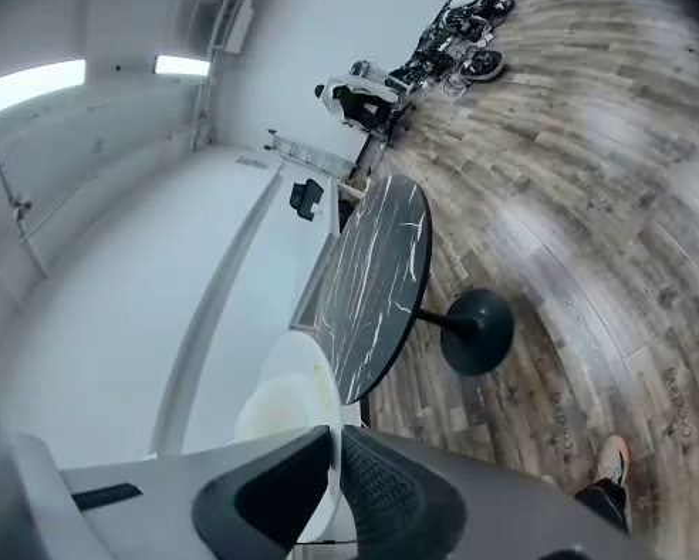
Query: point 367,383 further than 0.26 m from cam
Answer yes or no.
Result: yes
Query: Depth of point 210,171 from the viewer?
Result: 2.76 m
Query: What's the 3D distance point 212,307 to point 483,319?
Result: 1.85 m
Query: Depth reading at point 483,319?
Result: 0.92 m
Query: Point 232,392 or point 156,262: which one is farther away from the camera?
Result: point 156,262
